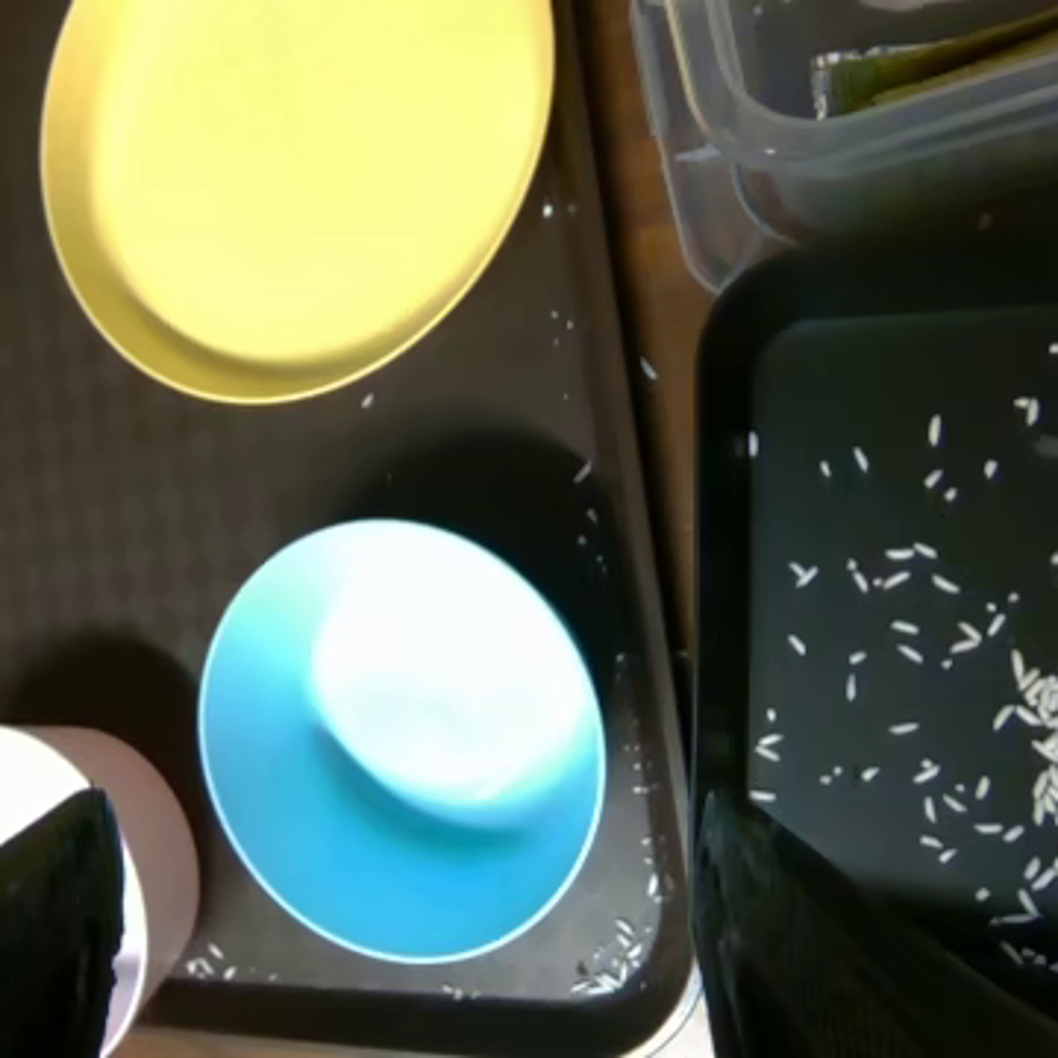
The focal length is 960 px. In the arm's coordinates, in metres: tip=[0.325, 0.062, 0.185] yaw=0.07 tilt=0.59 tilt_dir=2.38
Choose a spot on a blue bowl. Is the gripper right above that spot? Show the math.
Blue bowl: at (401, 715)
Spot straight below the gripper: (677, 646)
Gap right in the image ≈ -0.083 m
Gap up in the image ≈ -0.026 m
Image right, in the arm's axes = (cos(yaw), sin(yaw)) = (cos(0.07), sin(0.07)) = (0.998, 0.070)
Image up, in the arm's axes = (-sin(yaw), cos(yaw)) = (-0.070, 0.998)
Move = gap right · image right + gap up · image up = -0.083 · (0.998, 0.070) + (-0.026) · (-0.070, 0.998) = (-0.081, -0.032) m
Target = tip + move = (0.325, 0.062) + (-0.081, -0.032) = (0.244, 0.030) m
Distance to move = √((-0.081)² + (-0.032)²) = 0.087 m
Lined up (within 0.02 m)? 0.087 ≥ 0.02, so no
